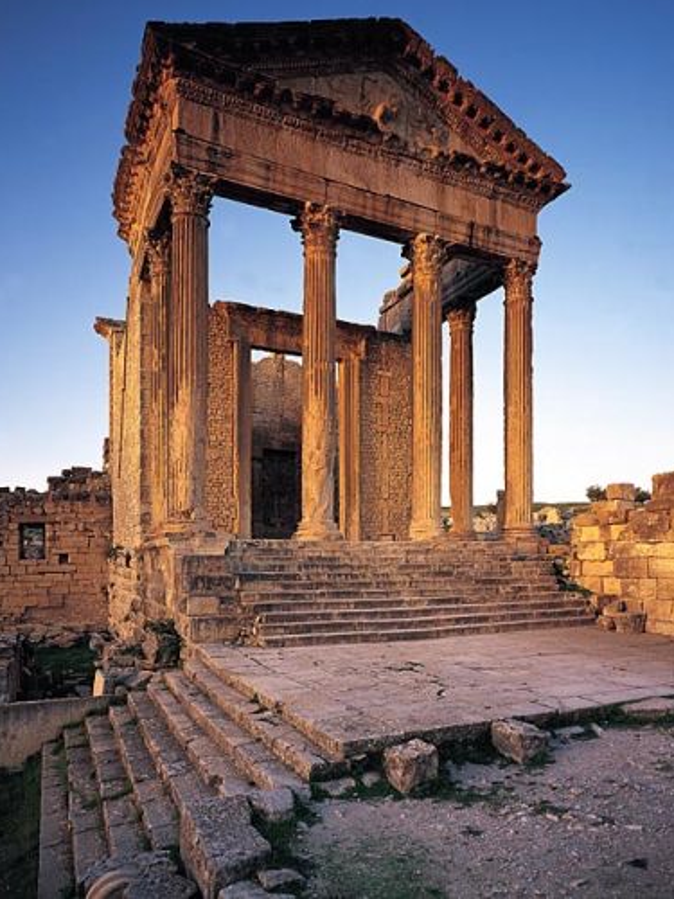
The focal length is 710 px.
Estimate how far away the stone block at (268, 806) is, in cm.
398.6
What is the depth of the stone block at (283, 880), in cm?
326.4
